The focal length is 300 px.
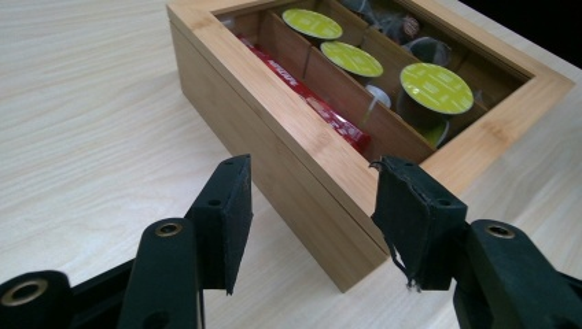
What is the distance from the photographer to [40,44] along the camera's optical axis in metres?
0.301

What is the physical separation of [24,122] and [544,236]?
44.6 centimetres

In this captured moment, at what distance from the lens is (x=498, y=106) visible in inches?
7.95

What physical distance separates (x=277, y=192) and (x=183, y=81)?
0.475 ft

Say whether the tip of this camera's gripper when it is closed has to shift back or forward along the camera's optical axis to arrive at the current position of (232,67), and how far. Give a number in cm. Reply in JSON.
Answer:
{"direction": "forward", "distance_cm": 7.6}

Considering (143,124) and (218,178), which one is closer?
(218,178)

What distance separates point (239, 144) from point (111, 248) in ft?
0.367

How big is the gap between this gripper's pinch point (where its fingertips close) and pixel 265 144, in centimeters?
8.6

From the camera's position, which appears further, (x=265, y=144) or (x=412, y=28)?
(x=412, y=28)

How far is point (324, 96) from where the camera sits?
0.245 meters

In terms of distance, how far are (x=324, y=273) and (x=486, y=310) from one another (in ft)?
0.496

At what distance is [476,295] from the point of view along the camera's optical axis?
2.63 inches

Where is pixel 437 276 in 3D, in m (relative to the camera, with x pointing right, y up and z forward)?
(0.038, -0.029, 0.077)

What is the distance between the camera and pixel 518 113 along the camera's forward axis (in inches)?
7.90

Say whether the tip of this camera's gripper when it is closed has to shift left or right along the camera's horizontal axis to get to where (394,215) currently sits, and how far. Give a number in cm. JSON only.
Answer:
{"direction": "right", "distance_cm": 2.2}

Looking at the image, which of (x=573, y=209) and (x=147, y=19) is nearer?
(x=573, y=209)

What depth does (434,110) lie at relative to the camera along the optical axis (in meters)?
0.201

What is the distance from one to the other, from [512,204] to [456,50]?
15.0cm

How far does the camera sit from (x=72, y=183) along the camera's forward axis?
22.0 cm

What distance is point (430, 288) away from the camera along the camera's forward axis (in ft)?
0.255

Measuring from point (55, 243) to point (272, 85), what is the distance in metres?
0.175

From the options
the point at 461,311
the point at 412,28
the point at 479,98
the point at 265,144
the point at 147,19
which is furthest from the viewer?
the point at 147,19

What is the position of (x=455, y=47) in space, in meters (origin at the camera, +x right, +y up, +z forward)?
(0.151, 0.108, 0.272)

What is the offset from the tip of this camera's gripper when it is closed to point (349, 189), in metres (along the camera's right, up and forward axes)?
(0.019, -0.005, 0.033)

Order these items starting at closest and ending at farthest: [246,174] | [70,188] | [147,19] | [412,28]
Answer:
[246,174] < [70,188] < [412,28] < [147,19]

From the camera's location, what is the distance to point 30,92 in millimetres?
263

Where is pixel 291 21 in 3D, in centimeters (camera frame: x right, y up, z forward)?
(0.0, 12.0, 24.9)
